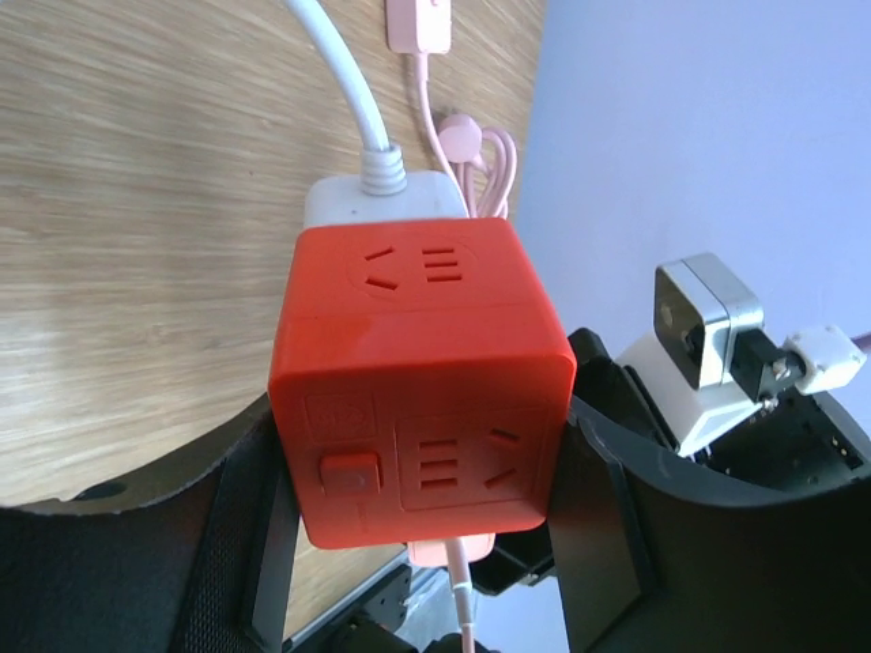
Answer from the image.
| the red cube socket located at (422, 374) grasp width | 5.8 cm. |
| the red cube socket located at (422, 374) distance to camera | 9.9 cm. |
